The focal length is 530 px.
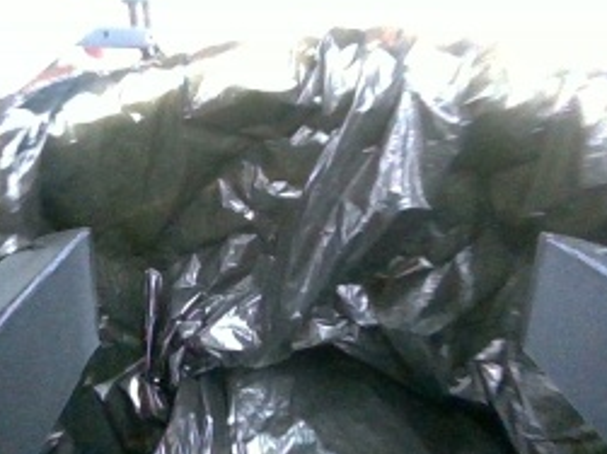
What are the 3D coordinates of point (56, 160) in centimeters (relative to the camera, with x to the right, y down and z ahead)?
(-4.0, -1.1, 8.1)

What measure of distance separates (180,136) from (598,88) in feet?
0.233

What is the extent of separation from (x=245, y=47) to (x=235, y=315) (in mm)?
55

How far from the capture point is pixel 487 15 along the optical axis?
33.1 centimetres

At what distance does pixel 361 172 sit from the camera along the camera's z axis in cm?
9.6

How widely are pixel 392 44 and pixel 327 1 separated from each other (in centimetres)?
25.6

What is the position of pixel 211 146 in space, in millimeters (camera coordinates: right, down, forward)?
(-17, -14, 92)

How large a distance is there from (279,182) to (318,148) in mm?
10

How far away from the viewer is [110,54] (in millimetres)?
250

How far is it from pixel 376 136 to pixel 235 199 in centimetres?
2.9

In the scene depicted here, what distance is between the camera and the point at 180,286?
11.2 centimetres

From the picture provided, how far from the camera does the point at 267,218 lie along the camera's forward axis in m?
0.103

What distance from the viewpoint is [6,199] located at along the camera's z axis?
77mm

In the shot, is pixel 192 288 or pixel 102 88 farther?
pixel 192 288

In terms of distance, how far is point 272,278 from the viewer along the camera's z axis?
0.108 metres

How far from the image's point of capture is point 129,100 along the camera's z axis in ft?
0.270

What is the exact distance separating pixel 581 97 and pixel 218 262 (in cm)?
7.3

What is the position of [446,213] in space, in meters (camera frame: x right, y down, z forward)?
(0.027, -0.003, 0.104)

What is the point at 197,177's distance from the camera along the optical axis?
0.096 metres

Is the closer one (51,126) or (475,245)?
(51,126)
